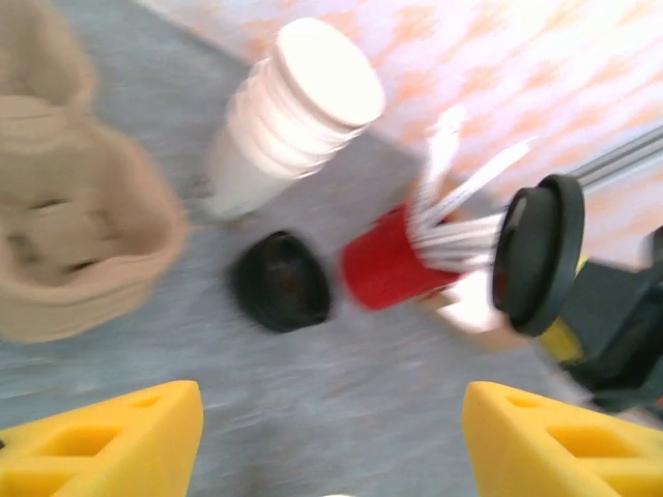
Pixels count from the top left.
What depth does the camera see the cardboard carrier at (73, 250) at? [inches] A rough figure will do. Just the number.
10

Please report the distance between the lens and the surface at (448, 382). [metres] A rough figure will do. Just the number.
0.52

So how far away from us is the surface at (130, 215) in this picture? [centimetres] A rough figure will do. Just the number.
25

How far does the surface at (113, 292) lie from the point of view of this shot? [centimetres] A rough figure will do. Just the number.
22

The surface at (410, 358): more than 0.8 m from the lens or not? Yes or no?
no

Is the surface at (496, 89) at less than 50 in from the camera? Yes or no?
yes

